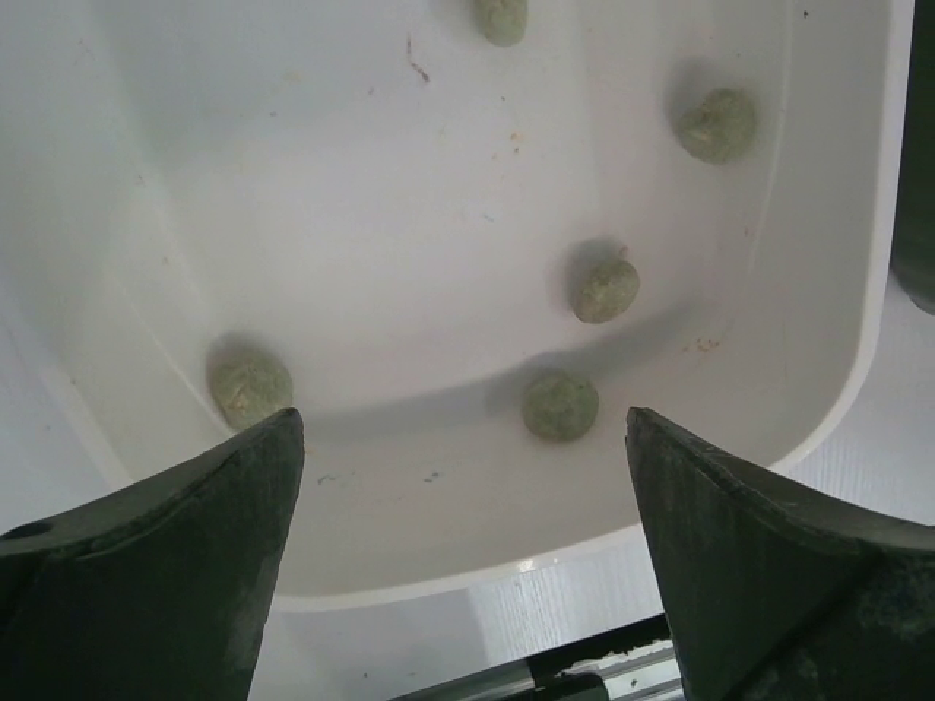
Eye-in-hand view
**Question:** Which way is the litter box located at (x=355, y=189) from the gripper, left or right?
**Answer:** left

**Question:** In this picture, how far from the camera is the litter box located at (x=355, y=189)? Use inches. Number only.
**Answer:** 9.3

